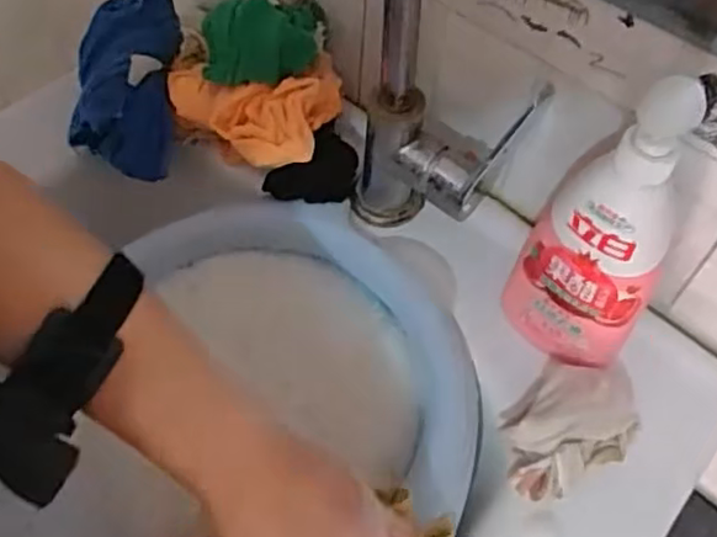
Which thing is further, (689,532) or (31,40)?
(31,40)

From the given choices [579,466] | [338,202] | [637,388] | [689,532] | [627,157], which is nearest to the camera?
[627,157]

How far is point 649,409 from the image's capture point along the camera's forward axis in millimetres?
514

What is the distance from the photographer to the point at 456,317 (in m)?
0.55

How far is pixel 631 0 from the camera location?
0.41 m

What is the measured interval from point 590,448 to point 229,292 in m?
0.28

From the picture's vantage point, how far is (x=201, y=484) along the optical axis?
14.64 inches

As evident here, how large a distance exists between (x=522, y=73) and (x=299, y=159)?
0.17m

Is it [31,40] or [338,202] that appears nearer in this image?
[338,202]

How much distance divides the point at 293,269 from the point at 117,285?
225 millimetres

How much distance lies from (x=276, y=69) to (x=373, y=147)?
91 mm

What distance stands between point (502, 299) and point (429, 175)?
4.06 inches

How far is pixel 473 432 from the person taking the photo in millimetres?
514

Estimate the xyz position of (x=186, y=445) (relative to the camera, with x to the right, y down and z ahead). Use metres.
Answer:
(-0.082, 0.084, 0.369)

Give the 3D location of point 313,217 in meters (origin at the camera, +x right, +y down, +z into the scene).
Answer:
(-0.035, -0.040, 0.575)

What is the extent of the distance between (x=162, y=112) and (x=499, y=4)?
0.27 m

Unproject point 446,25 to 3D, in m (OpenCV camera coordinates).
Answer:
(0.062, -0.173, 0.518)

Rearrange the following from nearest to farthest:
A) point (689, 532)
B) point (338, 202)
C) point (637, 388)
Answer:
point (637, 388) → point (338, 202) → point (689, 532)

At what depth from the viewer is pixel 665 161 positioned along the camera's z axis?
0.38 metres

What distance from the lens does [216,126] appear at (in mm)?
570

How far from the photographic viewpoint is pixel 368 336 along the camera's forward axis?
21.93 inches

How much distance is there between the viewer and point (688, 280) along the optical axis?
20.25 inches

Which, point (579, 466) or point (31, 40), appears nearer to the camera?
point (579, 466)
